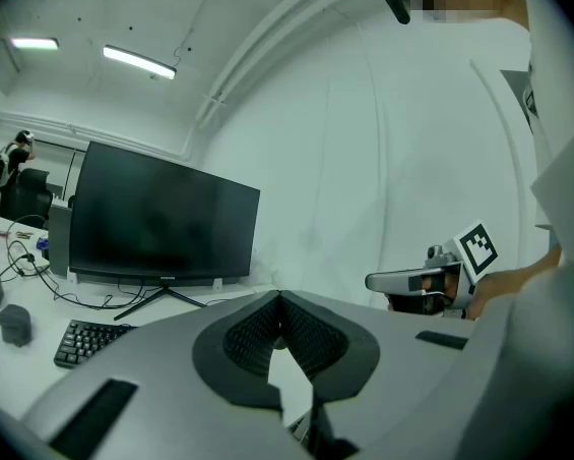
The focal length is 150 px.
Estimate the distance that separates the spot at <339, 254> and the spot at <392, 301>.
1: 279 millimetres
2: 432 millimetres
=> 2
If I'm looking through this camera, how far away is the spot at <336, 298>?
1: 410 millimetres
2: 587 millimetres
=> 2
What depth would a depth sensor at the camera report for the spot at <392, 301>?
1: 183 millimetres
2: 102 millimetres
3: 327 millimetres
4: 585 millimetres
=> 1
Give me the direct distance from the spot at <185, 249> to the spot at <197, 131>.
1: 3132 millimetres
2: 6527 millimetres
=> 1
how far is it the spot at <277, 188> to the spot at <250, 275>
1: 256 millimetres
2: 121 millimetres
3: 543 millimetres
=> 3
